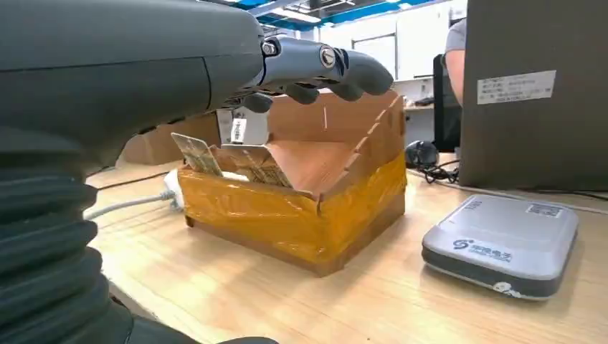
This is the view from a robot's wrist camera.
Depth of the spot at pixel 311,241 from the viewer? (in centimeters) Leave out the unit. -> 25.5
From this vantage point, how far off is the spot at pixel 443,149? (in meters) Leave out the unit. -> 1.156
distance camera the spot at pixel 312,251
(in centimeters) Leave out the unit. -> 25.6
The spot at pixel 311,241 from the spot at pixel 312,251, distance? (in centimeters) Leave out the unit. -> 0.9
